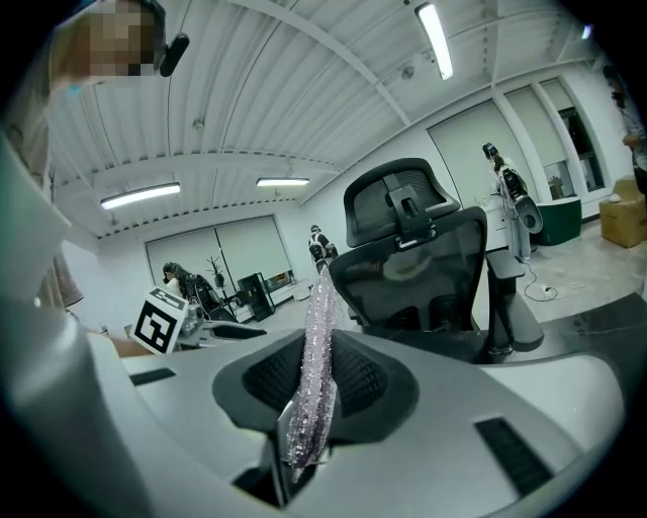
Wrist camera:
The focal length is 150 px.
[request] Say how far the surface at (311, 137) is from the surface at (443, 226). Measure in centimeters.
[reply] About 286.9 centimeters
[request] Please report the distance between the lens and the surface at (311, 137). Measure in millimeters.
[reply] About 2295 millimeters
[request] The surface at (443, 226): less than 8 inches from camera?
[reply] No
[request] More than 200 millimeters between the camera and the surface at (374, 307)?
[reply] Yes
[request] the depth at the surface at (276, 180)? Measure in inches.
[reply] About 104.1 inches
